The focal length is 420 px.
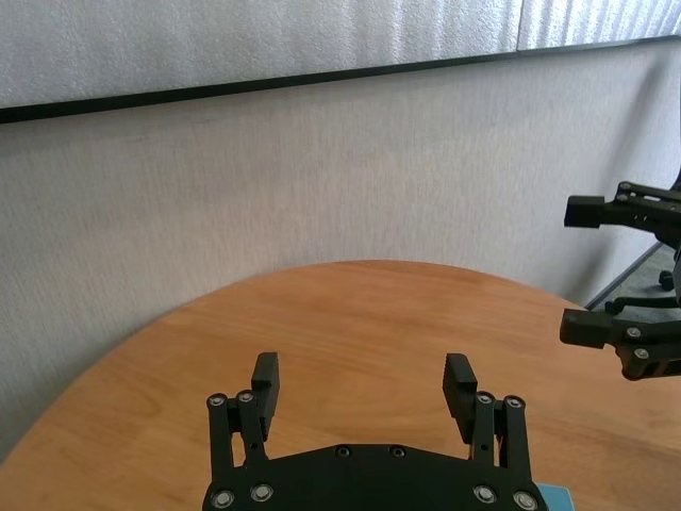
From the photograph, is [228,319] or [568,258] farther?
[568,258]

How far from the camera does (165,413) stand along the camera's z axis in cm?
36.9

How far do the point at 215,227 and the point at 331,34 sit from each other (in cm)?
27.3

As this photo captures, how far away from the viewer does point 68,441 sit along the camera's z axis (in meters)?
0.347

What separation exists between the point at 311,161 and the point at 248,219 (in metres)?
0.120

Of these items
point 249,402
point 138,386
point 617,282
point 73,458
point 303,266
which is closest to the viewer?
point 249,402

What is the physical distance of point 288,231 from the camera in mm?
594

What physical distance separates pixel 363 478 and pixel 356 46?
1.758 feet

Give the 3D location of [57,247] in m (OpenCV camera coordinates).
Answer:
(-0.277, -0.012, 0.414)

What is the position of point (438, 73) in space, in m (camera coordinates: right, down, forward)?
(0.168, -0.302, 0.676)

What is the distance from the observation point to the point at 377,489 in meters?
0.103

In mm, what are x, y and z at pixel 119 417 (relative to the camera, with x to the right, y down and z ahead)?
(-191, 140, 366)

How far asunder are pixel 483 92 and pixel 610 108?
0.659 m

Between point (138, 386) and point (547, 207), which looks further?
point (547, 207)

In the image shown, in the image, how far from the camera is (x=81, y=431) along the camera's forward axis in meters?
0.355

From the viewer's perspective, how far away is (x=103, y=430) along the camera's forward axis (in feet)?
1.166

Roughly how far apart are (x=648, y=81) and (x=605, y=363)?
4.353ft

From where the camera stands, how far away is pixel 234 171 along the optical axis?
509 millimetres

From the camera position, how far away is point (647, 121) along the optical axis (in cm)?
141.7

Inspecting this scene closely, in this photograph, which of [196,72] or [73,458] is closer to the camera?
[73,458]

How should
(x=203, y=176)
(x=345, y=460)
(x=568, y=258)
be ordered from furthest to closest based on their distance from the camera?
1. (x=568, y=258)
2. (x=203, y=176)
3. (x=345, y=460)

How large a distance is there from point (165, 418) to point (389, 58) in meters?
0.516

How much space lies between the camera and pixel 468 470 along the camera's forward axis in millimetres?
108
